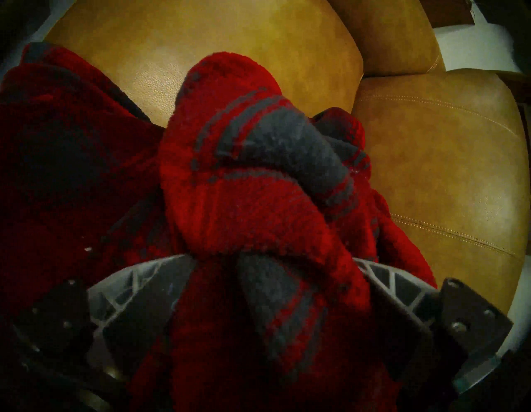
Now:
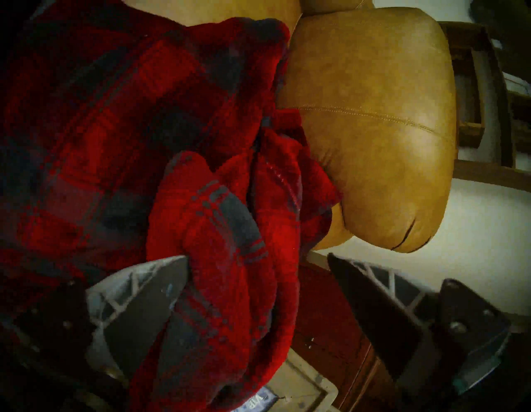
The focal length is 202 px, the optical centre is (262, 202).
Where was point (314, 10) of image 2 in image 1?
[380, 72]
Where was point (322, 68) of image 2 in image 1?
[394, 161]
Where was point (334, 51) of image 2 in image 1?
[409, 137]
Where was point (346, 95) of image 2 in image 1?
[425, 204]
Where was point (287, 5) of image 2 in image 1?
[352, 70]
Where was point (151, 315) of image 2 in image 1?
on the gripper
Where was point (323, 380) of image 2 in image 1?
out of view
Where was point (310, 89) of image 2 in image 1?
[376, 189]
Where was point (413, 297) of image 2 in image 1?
on the gripper
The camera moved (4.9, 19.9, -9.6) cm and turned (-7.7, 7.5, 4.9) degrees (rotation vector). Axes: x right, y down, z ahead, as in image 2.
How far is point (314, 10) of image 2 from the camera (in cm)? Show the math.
Match in image 1: (380, 72)
Lens distortion: too large to triangulate
Depth: about 56.6 cm
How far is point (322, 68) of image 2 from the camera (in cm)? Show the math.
Match in image 1: (394, 161)
Lens distortion: too large to triangulate
Depth: about 50.4 cm
